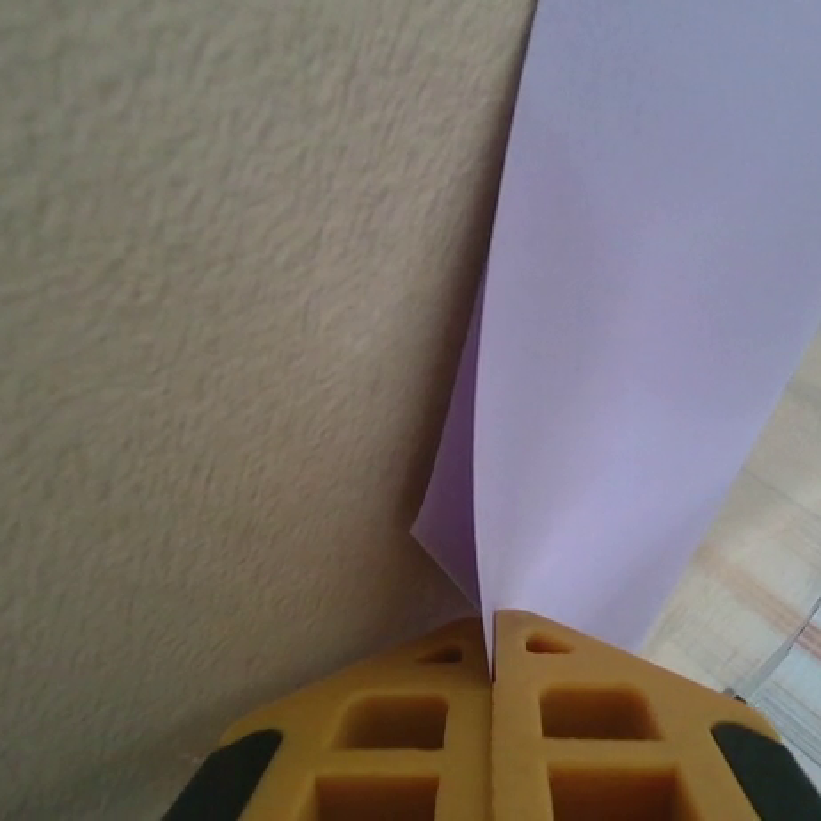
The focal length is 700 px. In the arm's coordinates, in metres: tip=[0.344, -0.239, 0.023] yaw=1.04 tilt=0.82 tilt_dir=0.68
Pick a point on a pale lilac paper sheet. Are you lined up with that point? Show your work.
Pale lilac paper sheet: at (722, 123)
Going straight down, the gripper lands at: (456, 612)
Error right in the picture ≈ 0.041 m
Error up in the picture ≈ 0.059 m
Picture right, in the arm's axes = (cos(yaw), sin(yaw)) = (cos(1.04), sin(1.04)) = (0.506, 0.862)
Picture up, in the arm's axes = (-sin(yaw), cos(yaw)) = (-0.862, 0.506)
Move = error right × picture right + error up × picture up = 0.041 × (0.506, 0.862) + 0.059 × (-0.862, 0.506) = (-0.030, 0.065) m
New position = tip + move = (0.344, -0.239) + (-0.030, 0.065) = (0.314, -0.174) m
Distance to move = √((-0.030)² + 0.065²) = 0.072 m
Lined up (within 0.02 m)? 0.072 ≥ 0.02, so no
